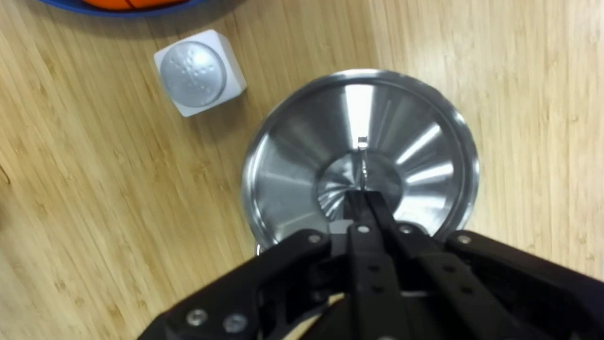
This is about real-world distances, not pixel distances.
Operator: Judging from the image, how far is the spot at pixel (462, 297) from the spot at pixel (202, 325)?
Robot: 63 mm
Operator: With the spot at pixel (462, 297) as zero, what's the depth of the spot at pixel (80, 323)?
Robot: 212 mm
Operator: In this picture, how far from the camera is the spot at pixel (62, 135)?
Robot: 244 mm
